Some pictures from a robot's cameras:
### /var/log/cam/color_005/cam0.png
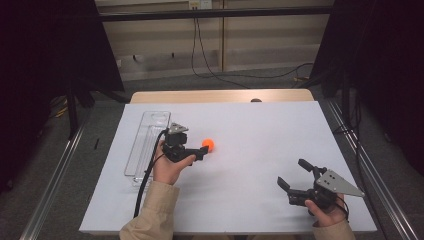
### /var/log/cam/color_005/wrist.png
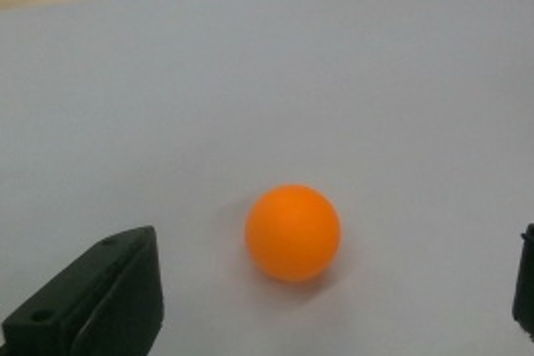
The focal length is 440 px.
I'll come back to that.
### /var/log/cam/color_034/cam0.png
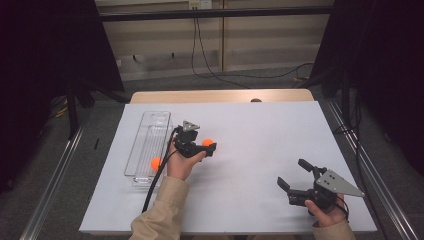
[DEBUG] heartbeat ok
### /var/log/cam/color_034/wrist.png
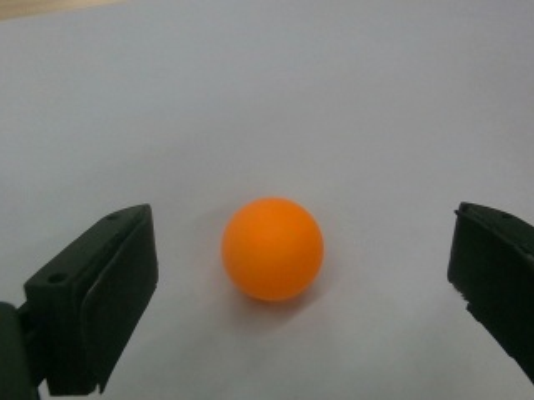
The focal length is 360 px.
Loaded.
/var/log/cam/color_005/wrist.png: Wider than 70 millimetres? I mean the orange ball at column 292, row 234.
Nope

